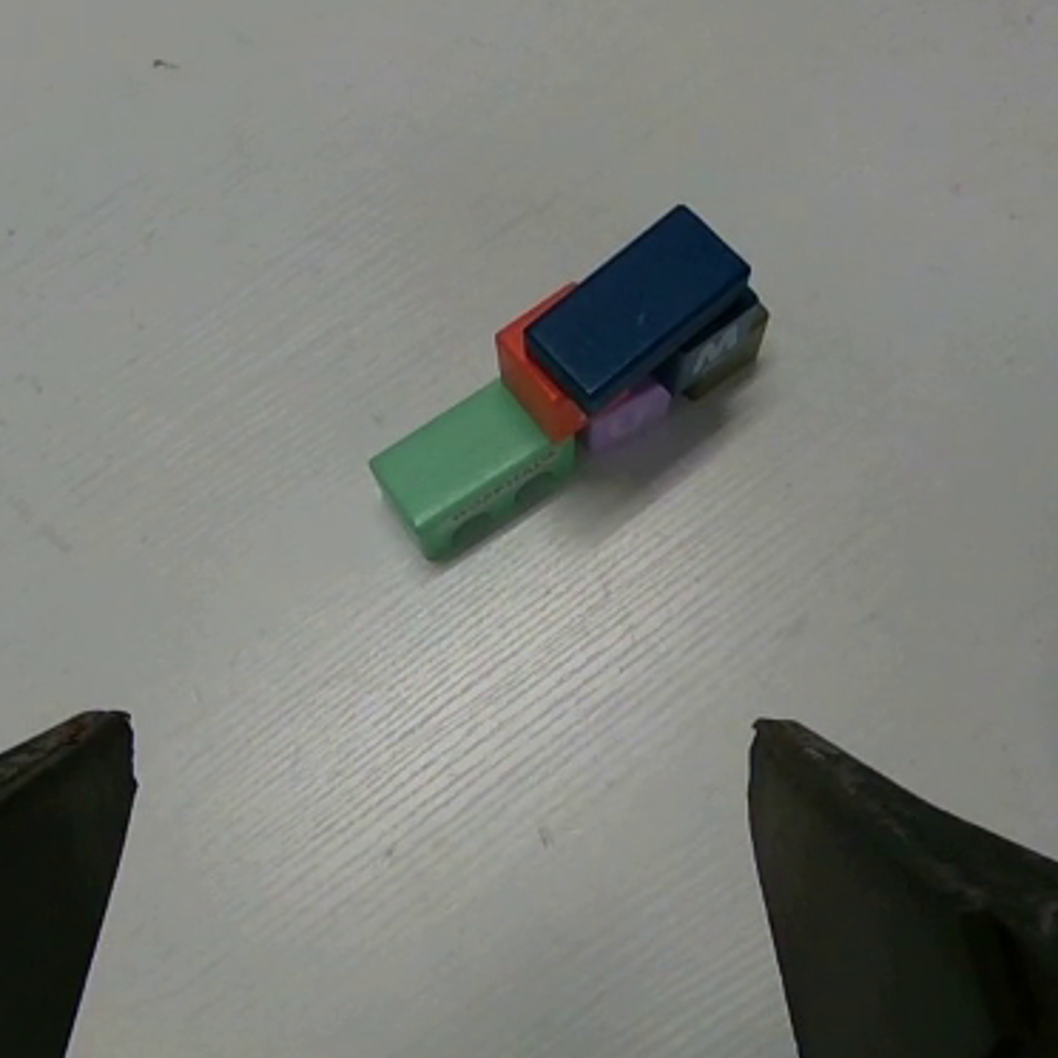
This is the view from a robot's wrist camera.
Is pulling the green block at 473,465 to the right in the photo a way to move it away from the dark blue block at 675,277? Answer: No.
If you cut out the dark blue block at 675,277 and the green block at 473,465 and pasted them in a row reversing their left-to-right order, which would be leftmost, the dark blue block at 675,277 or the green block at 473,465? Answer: The dark blue block.
